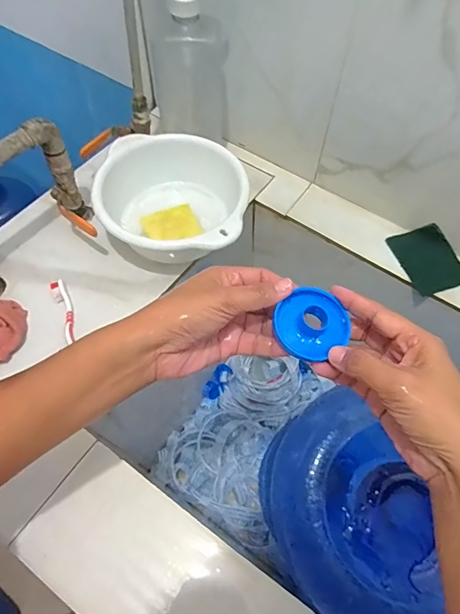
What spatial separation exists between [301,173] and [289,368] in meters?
0.386

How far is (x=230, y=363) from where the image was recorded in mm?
884

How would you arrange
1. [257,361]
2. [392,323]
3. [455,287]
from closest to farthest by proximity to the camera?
[392,323] < [455,287] < [257,361]

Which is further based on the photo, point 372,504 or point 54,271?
point 54,271

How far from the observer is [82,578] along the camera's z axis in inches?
16.15

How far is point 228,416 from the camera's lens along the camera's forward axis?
0.859m

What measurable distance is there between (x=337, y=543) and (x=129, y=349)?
28.2 cm

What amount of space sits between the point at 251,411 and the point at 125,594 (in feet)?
1.611

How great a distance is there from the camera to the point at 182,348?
11.65 inches

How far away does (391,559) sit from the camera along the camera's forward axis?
1.299 feet

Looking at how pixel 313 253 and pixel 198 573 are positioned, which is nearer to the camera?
pixel 198 573

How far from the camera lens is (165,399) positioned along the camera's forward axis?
31.64 inches

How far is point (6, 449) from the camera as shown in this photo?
28.0 centimetres

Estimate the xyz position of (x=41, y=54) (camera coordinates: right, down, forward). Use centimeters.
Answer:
(-62.0, -82.9, 141.7)

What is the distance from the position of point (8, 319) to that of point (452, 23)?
1.906 feet

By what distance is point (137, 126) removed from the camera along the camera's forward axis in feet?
2.061

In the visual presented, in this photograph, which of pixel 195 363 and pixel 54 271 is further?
pixel 54 271

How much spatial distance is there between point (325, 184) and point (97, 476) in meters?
0.519

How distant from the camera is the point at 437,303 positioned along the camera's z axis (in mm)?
600

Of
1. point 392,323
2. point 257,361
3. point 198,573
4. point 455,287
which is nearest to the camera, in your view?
point 392,323

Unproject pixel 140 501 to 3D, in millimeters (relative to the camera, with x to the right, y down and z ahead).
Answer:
(-93, 204, 442)

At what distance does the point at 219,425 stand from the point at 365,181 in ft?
1.722

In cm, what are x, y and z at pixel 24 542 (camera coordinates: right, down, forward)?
(-20.7, 23.8, 42.6)
